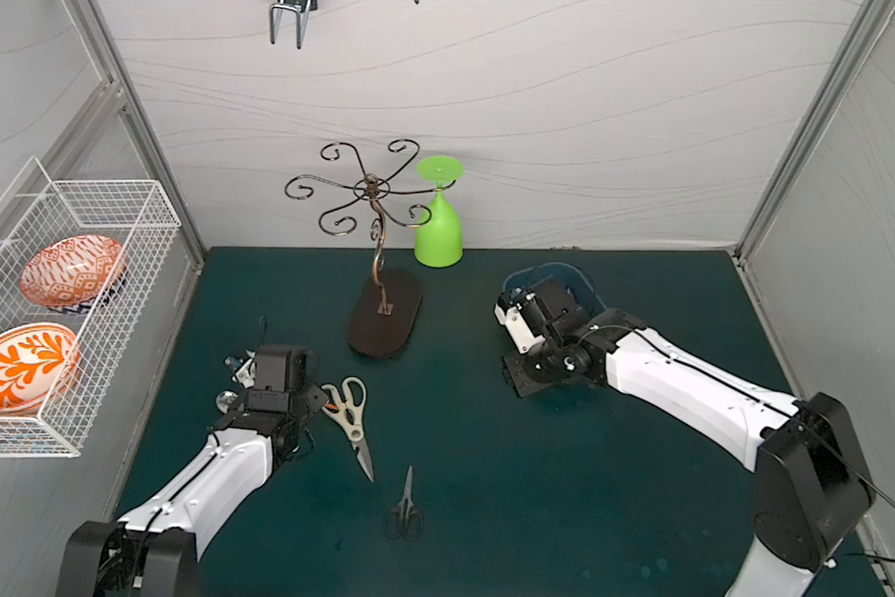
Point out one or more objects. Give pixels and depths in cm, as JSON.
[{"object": "green plastic goblet", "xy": [440, 230], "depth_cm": 94.5}, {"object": "orange patterned plate", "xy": [38, 362], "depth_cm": 65.3}, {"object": "white wire basket", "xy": [35, 315], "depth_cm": 71.9}, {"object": "copper cup holder stand", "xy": [384, 321], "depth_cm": 110.8}, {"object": "small black scissors", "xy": [402, 519], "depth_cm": 87.2}, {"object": "orange patterned bowl", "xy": [65, 273], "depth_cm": 73.6}]
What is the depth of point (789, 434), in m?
0.506
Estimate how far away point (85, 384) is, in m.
0.615
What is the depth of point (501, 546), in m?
0.861
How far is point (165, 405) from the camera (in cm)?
100.6
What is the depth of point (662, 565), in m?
0.834
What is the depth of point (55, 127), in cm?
83.5
